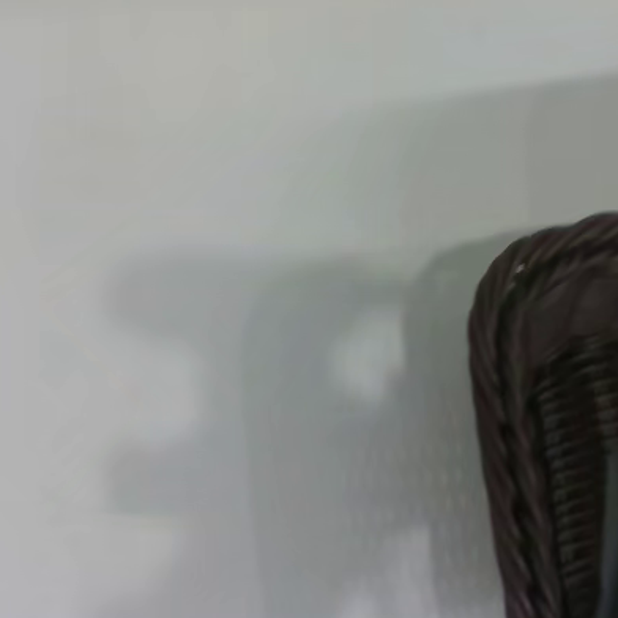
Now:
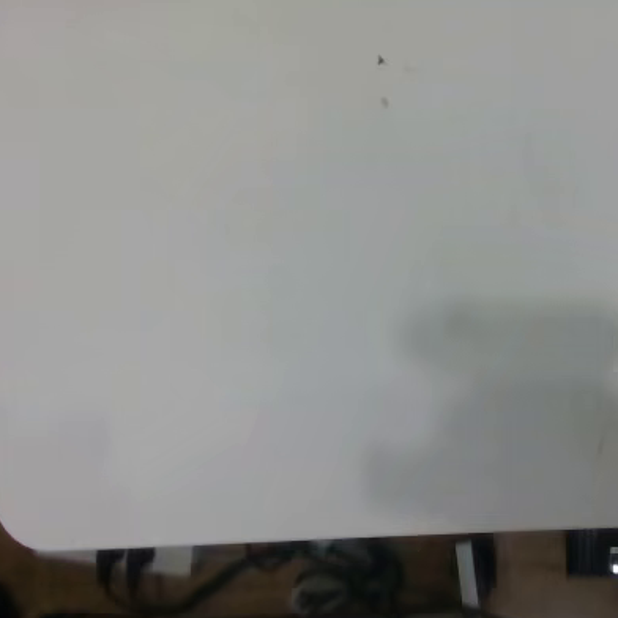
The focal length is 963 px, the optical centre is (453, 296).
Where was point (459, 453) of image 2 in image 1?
out of view
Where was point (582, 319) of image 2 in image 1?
out of view
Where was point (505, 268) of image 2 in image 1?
out of view
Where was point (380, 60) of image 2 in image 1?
out of view
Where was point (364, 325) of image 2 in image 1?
out of view
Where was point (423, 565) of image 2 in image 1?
out of view
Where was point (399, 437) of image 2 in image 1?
out of view
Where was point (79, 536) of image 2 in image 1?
out of view
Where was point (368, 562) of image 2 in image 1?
out of view
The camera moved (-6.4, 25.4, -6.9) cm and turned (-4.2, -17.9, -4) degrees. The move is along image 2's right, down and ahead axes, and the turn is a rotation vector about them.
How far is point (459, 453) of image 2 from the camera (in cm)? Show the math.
Match in image 1: out of view, so can't triangulate
Depth by eye ≈ 46.5 cm
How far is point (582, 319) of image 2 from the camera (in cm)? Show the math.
Match in image 1: out of view, so can't triangulate
Depth by eye ≈ 45.9 cm
